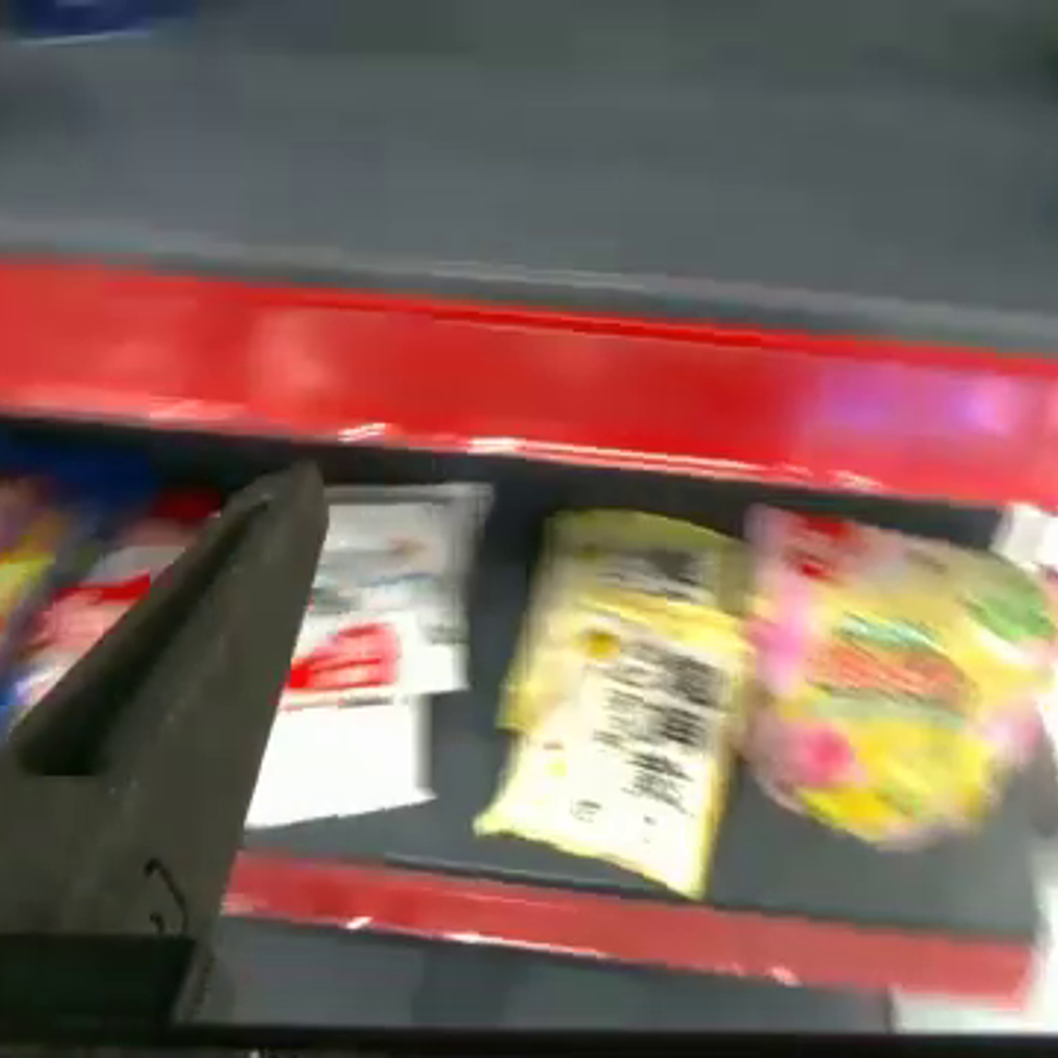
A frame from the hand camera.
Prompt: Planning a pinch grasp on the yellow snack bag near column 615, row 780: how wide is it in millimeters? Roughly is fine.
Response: 124 millimetres.

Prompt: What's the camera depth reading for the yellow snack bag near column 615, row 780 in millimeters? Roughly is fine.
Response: 586 millimetres.

